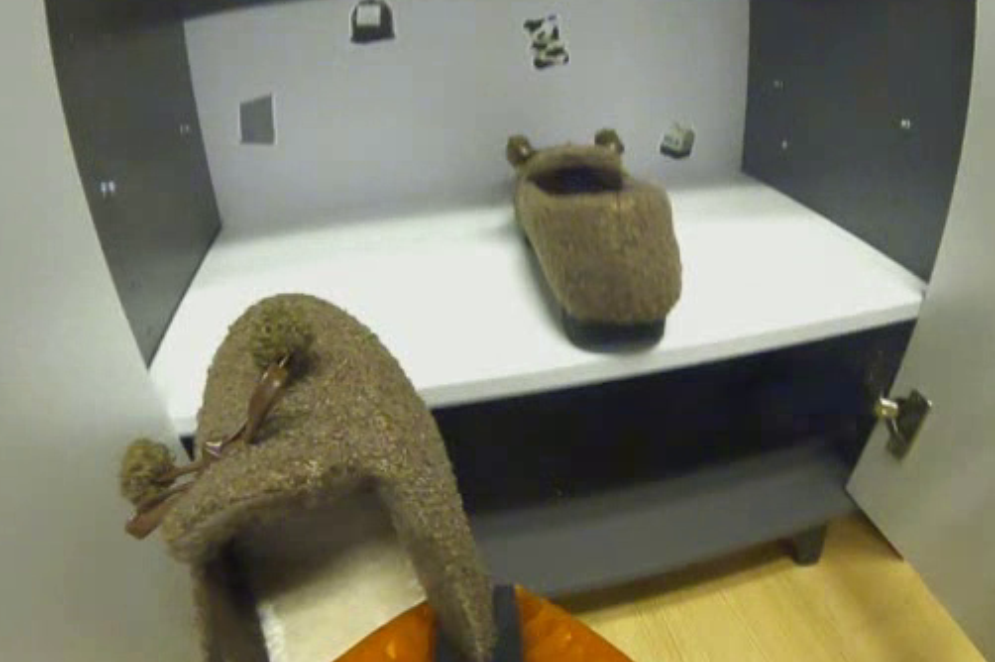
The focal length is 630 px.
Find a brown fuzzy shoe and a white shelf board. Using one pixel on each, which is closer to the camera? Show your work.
Brown fuzzy shoe: at (595, 211), depth ≈ 29.6 cm
White shelf board: at (427, 276), depth ≈ 40.5 cm
Depths: 29.6 < 40.5
Closer to the camera: brown fuzzy shoe
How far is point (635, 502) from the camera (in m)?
0.429
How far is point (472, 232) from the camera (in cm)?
47.3
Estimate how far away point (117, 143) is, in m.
0.297
